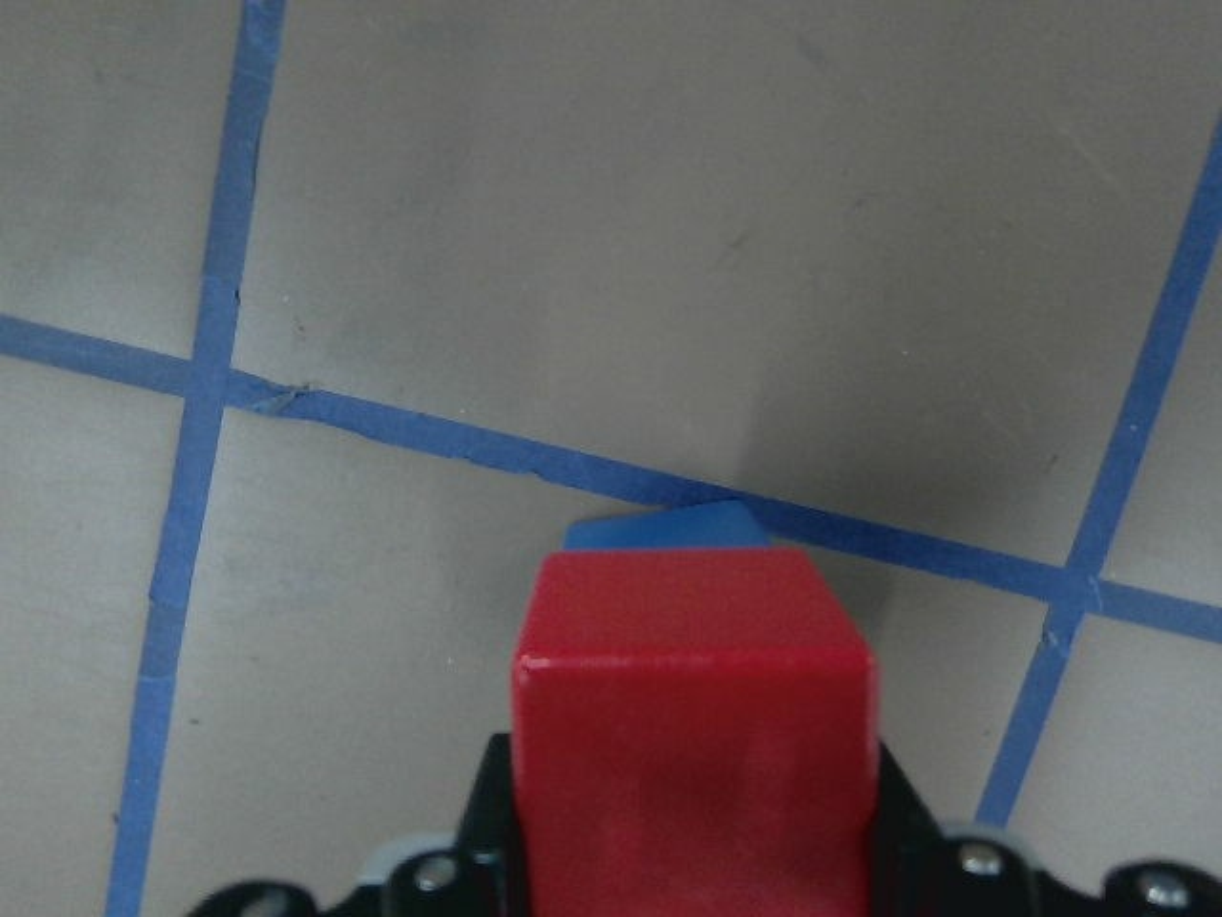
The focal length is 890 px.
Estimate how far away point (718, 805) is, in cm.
12.2
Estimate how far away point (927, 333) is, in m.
0.227
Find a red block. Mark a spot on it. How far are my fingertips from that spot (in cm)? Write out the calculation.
Where the fingertips would meet: at (680, 778), depth ≈ 16.0 cm
Red block: at (697, 686), depth ≈ 11.9 cm
Forward = object depth - fingertip depth = 11.9 - 16.0 = -4.1 cm
Right of the fingertips ≈ -0.1 cm
Down from the fingertips ≈ -2.7 cm
Straight-line distance = √(forward² + right² + down²) = √((-4.1)² + (-0.1)² + (-2.7)²) = 4.9 cm
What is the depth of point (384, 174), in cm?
21.9
